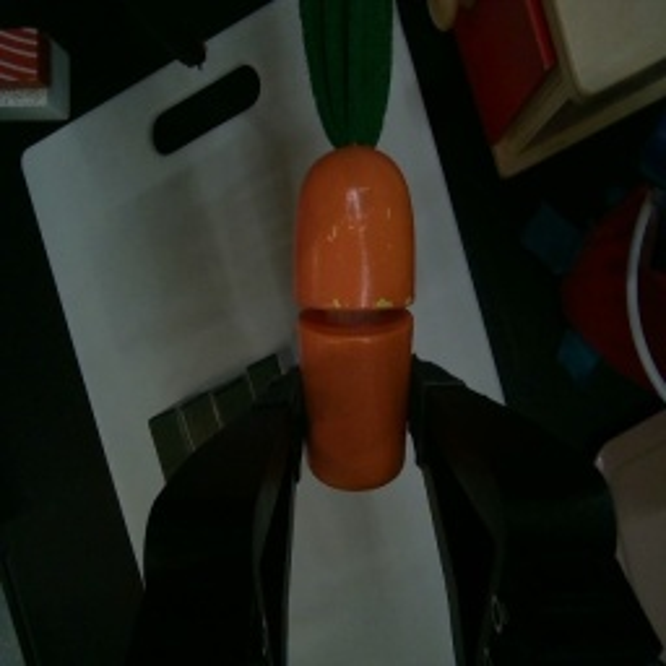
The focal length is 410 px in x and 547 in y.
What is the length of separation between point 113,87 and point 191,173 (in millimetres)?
68

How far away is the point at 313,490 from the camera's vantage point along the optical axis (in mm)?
255

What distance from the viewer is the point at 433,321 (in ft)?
0.829

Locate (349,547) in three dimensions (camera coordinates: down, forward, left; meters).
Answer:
(0.100, 0.255, -0.011)

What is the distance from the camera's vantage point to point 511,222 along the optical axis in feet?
0.851

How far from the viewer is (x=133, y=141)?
0.258 m

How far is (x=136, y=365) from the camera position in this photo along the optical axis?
0.851 feet

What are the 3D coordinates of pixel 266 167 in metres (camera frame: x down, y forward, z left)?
(-0.076, 0.250, 0.040)

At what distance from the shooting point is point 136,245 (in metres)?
0.259

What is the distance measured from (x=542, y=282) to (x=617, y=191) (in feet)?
0.204

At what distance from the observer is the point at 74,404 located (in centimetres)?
26.5

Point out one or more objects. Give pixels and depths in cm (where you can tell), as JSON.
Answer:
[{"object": "white board", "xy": [157, 235], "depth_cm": 25.7}, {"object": "leaf", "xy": [347, 63]}, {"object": "dark ridged block", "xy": [225, 420]}, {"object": "carrot", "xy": [357, 313]}]

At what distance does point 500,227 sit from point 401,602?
0.188 metres

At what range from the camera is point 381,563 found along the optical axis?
0.254 metres

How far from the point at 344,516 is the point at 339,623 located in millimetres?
52
